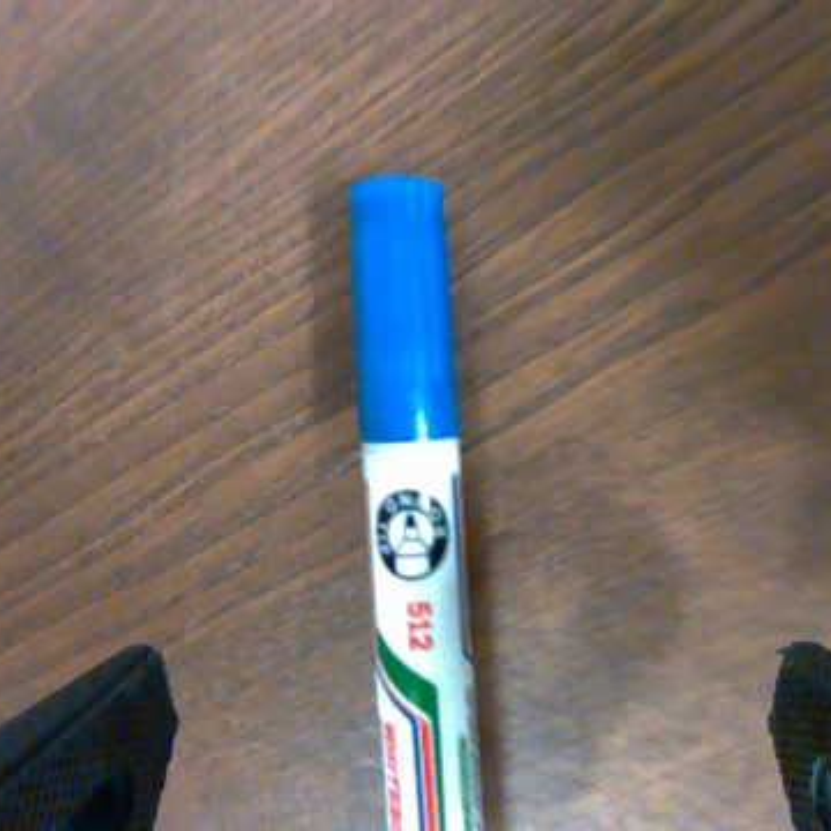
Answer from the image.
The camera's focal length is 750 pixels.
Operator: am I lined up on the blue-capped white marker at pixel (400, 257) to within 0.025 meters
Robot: No
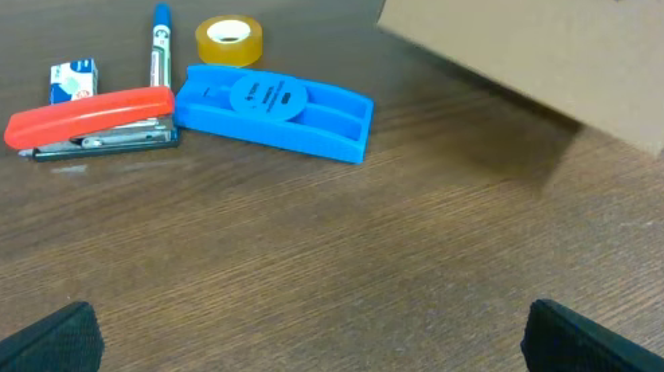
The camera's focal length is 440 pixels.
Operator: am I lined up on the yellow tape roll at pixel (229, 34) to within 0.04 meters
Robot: No
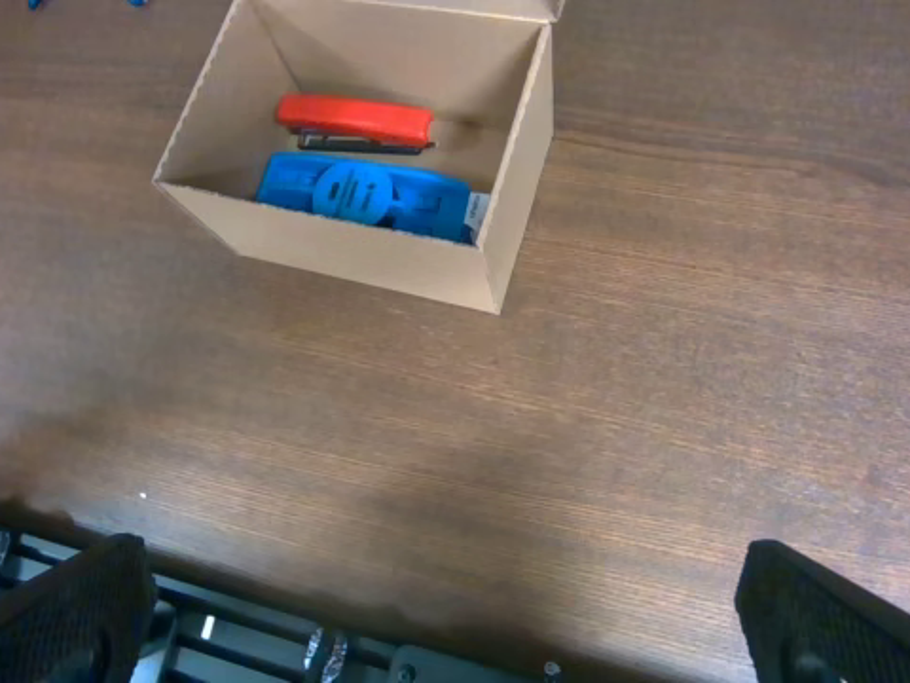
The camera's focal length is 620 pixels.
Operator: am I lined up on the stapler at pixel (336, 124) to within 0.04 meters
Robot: No
